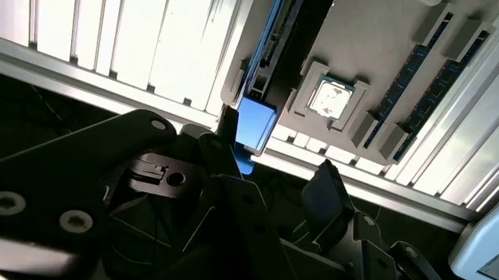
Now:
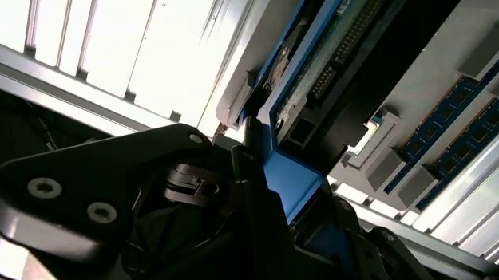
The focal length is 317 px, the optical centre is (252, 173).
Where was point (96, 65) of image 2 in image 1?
[123, 65]
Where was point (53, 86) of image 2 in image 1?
[89, 84]
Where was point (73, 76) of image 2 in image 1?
[107, 76]
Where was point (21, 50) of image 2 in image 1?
[66, 59]
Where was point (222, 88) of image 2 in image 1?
[223, 74]
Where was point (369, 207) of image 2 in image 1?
[355, 166]
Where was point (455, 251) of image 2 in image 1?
[438, 202]
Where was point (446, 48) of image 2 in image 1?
[399, 23]
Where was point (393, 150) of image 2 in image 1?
[368, 113]
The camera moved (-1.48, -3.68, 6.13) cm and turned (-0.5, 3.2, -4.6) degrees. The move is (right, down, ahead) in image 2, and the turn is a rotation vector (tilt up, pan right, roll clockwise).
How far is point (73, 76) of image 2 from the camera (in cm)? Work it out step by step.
Same point in image 1: (107, 76)
Lens distortion: small
With the camera's turn undone = (107, 76) rotated by (0.5, -3.2, 4.6) degrees = (93, 58)
Disparity in x = 93 - 73 = 20 px
Pixels from centre = 93 - 252 = -159 px
Depth = (focal length · move right - pixels from centre · move ahead) / disparity = (317 · (-1.48) - (-159) · 6.13) / 20 = (-469.16 - (-974.67)) / 20 = 505.51 / 20 = 25.3 cm
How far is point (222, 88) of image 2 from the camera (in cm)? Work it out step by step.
Same point in image 1: (223, 74)
Lens distortion: small
With the camera's turn undone = (223, 74) rotated by (0.5, -3.2, 4.6) degrees = (213, 68)
Disparity in y = 68 - 88 = -20 px
Pixels from centre = 68 - 173 = -105 px
Depth = (focal length · move down - pixels from centre · move ahead) / disparity = (317 · (-3.68) - (-105) · 6.13) / (-20) = (-1166.56 - (-643.65)) / (-20) = -522.91 / (-20) = 26.1 cm
